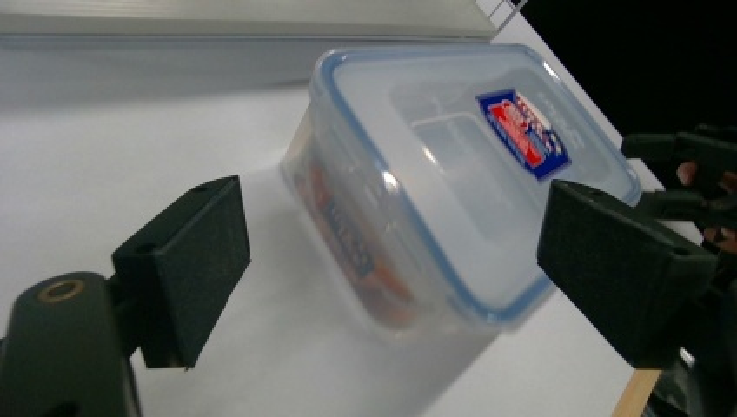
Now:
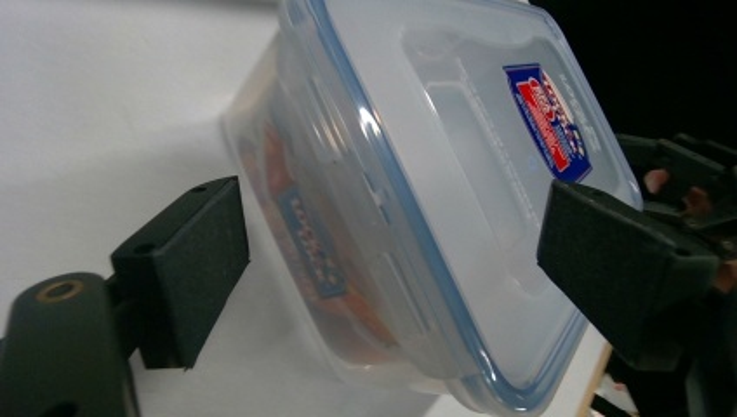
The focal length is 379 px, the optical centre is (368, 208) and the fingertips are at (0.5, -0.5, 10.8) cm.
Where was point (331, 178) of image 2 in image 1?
[351, 186]
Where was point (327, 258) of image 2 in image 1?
[359, 244]
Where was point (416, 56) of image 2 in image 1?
[401, 104]
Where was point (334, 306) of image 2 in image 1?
[369, 281]
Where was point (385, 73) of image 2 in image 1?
[378, 116]
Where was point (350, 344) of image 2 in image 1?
[385, 310]
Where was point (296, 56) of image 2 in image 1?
[321, 115]
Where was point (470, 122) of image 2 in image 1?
[448, 138]
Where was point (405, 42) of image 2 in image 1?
[392, 95]
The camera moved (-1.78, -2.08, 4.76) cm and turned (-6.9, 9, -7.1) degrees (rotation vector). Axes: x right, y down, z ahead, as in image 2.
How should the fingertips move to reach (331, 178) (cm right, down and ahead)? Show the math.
Match in image 1: (351, 186)
Lens distortion: small
With the camera's turn undone = (351, 186) rotated by (6.9, -9, 7.1) degrees = (296, 133)
Shift in y = 133 - 178 = -45 px
Pixels from centre = 133 - 208 = -75 px
Depth = (focal length * move down - pixels from centre * move ahead) / shift = (379 * (-2.08) - (-75) * 4.76) / (-45) = (-788.32 - (-357)) / (-45) = -431.32 / (-45) = 9.6 cm
Right of the camera = (x - centre x) * depth / focal length = (331 - 368) * 9.6 / 379 = -0.9 cm
Down from the camera = (y - centre y) * depth / focal length = (178 - 208) * 9.6 / 379 = -0.8 cm
Offset = (right, down, depth) - fingertips = (-0.9, -0.8, 9.6) - (0.5, -0.5, 10.8) = (-1.4, -0.3, -1.2) cm
If I closed now, would that point be between the fingertips? yes
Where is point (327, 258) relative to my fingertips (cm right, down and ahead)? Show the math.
Match in image 1: (359, 244)
Lens distortion: small
With the camera's turn undone = (359, 244) rotated by (6.9, -9, 7.1) degrees = (297, 193)
Shift in y = 193 - 258 = -65 px
Pixels from centre = 193 - 208 = -15 px
Depth = (focal length * move down - pixels from centre * move ahead) / shift = (379 * (-2.08) - (-15) * 4.76) / (-65) = (-788.32 - (-71.4)) / (-65) = -716.92 / (-65) = 11.0 cm
Right of the camera = (x - centre x) * depth / focal length = (327 - 368) * 11.0 / 379 = -1.2 cm
Down from the camera = (y - centre y) * depth / focal length = (258 - 208) * 11.0 / 379 = 1.5 cm
Offset = (right, down, depth) - fingertips = (-1.2, 1.5, 11.0) - (0.5, -0.5, 10.8) = (-1.7, 2.0, 0.2) cm
If I closed now, would that point be between the fingertips? no
